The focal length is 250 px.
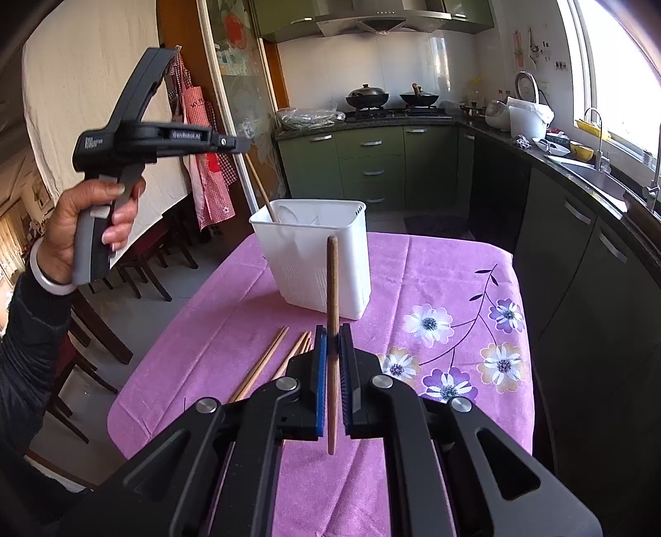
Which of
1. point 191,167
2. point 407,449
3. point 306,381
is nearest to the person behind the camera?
point 407,449

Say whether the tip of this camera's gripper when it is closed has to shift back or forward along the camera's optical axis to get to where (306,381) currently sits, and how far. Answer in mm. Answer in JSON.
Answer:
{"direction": "back", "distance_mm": 44}

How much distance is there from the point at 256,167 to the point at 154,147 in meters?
1.373

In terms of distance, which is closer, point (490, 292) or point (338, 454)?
point (338, 454)

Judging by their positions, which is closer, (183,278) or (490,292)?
(490,292)

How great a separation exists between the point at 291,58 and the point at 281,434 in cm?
241.3

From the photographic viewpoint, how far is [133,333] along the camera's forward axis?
4.690 feet

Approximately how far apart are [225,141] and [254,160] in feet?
4.247

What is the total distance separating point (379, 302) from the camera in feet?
1.249

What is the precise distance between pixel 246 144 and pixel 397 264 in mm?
316

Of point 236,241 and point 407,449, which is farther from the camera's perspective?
point 236,241

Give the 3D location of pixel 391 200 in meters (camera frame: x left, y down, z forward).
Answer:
(-0.473, -0.547, 1.830)

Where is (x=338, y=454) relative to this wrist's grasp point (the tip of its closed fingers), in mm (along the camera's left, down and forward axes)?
(-9, 158, 92)

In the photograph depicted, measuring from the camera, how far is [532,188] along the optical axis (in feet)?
2.368

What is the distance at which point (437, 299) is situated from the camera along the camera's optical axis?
36.2 cm

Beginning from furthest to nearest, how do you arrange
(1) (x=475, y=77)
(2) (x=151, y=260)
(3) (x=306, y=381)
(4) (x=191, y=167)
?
(2) (x=151, y=260), (1) (x=475, y=77), (4) (x=191, y=167), (3) (x=306, y=381)

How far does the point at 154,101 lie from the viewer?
828 millimetres

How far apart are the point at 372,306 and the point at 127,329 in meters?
1.978

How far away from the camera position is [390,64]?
1.531m

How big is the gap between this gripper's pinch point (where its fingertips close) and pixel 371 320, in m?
0.238

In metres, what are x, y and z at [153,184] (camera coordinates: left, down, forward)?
(0.819, -0.416, 0.938)

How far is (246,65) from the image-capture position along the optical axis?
1.151 m

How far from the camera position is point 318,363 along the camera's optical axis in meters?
0.093

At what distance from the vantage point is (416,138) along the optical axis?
1481mm

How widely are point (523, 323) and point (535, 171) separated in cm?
77.5

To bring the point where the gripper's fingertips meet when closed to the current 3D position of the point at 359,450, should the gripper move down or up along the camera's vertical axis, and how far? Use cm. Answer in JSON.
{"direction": "down", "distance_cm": 15.3}

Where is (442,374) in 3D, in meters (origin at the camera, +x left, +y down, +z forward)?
(-0.139, 0.124, 0.270)
